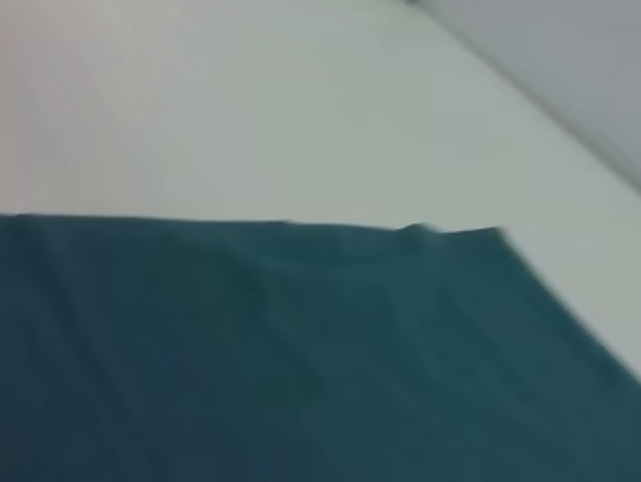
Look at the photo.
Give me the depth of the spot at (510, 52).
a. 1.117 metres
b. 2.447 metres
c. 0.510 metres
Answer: a.
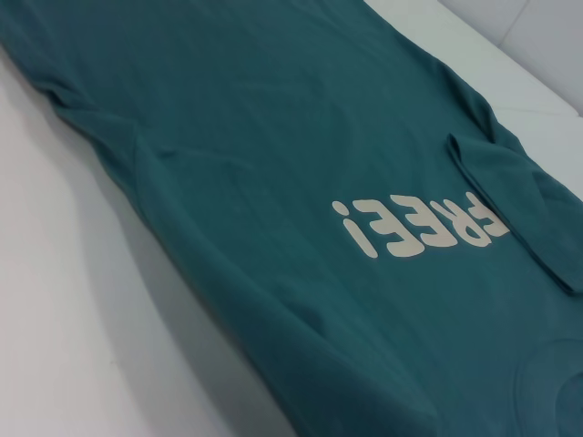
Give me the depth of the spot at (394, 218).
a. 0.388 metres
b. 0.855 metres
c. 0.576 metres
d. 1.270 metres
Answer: a.
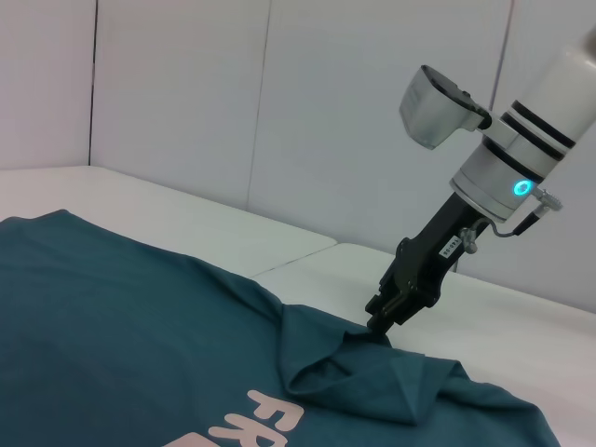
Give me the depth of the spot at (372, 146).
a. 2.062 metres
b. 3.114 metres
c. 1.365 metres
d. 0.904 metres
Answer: d.
